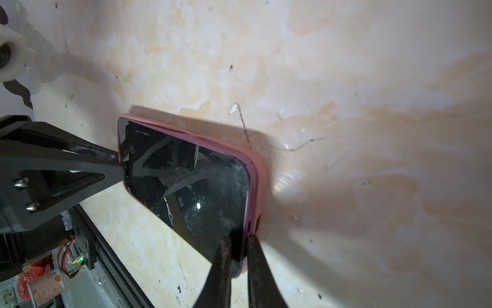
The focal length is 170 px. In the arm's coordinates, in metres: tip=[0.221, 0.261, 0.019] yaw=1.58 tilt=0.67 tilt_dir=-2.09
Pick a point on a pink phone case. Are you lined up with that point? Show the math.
Pink phone case: pixel (253, 162)
Spot straight below the gripper: (236, 244)
Offset right in the picture ≈ 0.007 m
Offset up in the picture ≈ 0.043 m
Picture right, in the arm's axes = (cos(yaw), sin(yaw)) = (cos(1.58), sin(1.58)) = (-0.009, 1.000)
Picture up, in the arm's axes = (-sin(yaw), cos(yaw)) = (-1.000, -0.009)
Move = offset right × picture right + offset up × picture up = 0.007 × (-0.009, 1.000) + 0.043 × (-1.000, -0.009) = (-0.043, 0.007) m
Goal = tip + move = (0.221, 0.261) + (-0.043, 0.007) = (0.178, 0.268) m
Distance to move = √((-0.043)² + 0.007²) = 0.044 m
Lined up (within 0.02 m)? 0.044 ≥ 0.02, so no
